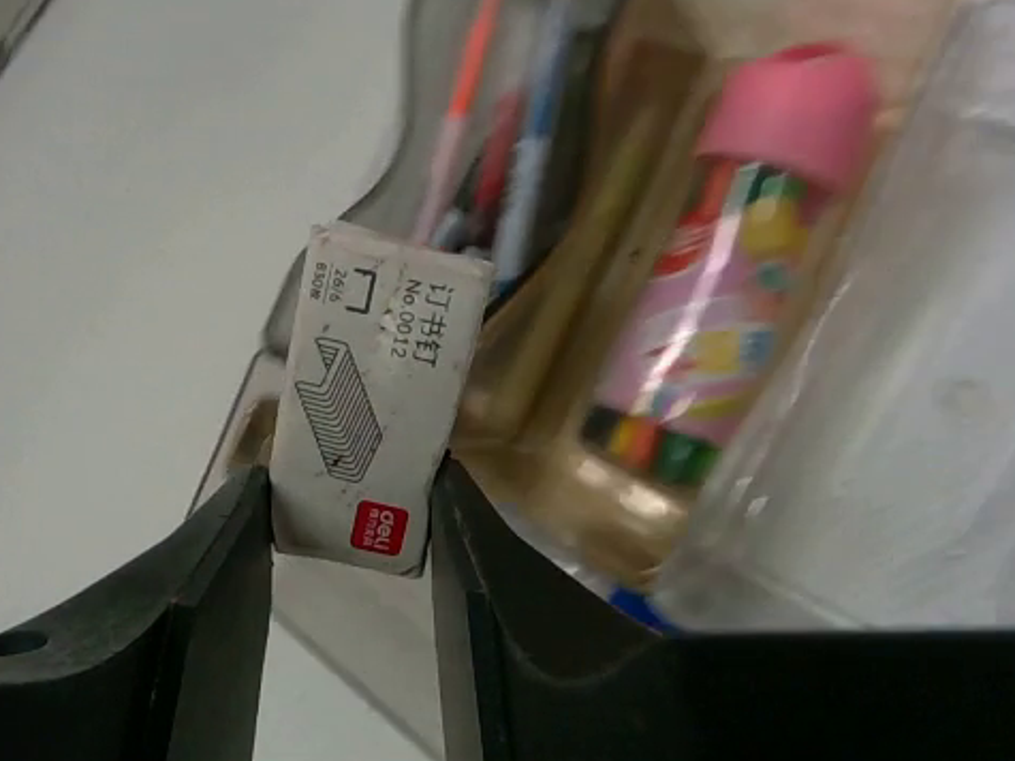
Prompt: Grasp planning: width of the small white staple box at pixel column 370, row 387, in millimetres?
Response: 26 millimetres

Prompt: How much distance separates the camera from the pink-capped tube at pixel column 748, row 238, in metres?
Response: 0.218 metres

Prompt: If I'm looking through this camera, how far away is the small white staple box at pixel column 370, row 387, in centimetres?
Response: 12.8 centimetres

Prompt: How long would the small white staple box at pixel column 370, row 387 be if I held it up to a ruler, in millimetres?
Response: 51 millimetres

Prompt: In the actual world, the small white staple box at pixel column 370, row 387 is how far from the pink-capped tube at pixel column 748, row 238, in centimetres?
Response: 13.7 centimetres

